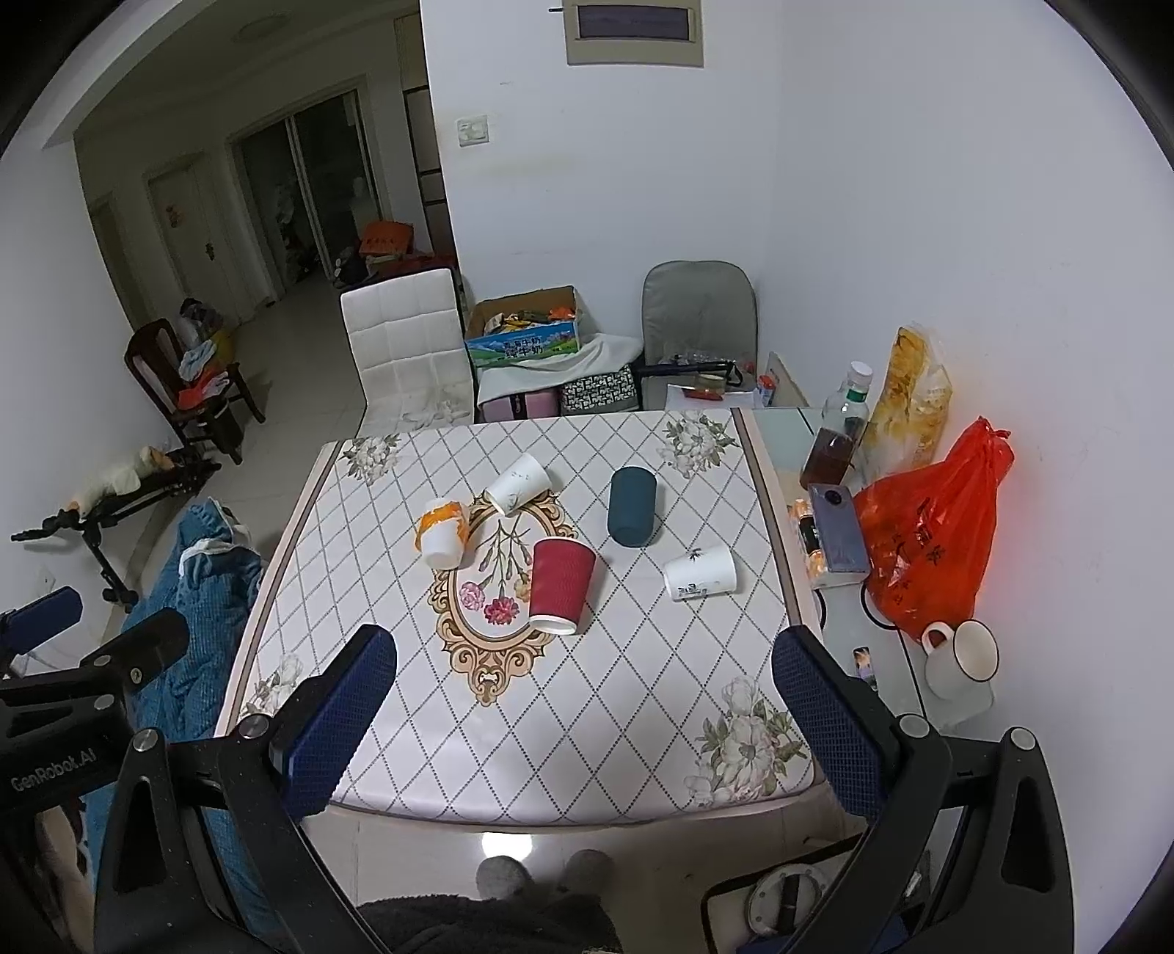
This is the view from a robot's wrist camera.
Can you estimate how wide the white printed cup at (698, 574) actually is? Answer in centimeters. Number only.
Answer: 6.3
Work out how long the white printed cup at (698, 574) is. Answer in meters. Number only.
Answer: 0.094
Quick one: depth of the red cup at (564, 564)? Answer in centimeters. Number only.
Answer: 56.9
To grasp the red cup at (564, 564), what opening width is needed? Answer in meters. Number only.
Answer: 0.070
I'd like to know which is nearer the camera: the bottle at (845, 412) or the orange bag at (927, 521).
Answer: orange bag
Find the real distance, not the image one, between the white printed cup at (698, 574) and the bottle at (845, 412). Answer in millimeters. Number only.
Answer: 328
